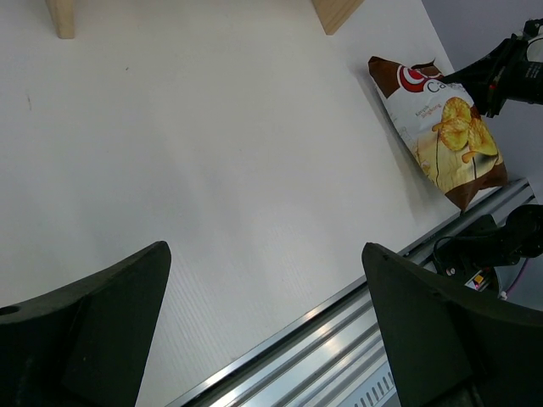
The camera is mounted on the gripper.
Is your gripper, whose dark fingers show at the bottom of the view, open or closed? It is open.
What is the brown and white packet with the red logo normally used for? It is normally used to hold snack chips and keep them fresh.
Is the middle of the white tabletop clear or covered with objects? The middle of the white tabletop is clear.
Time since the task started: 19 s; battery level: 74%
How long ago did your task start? 19 seconds ago
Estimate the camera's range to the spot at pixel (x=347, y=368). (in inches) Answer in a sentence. The depth of the spot at pixel (x=347, y=368) is 16.0 inches.
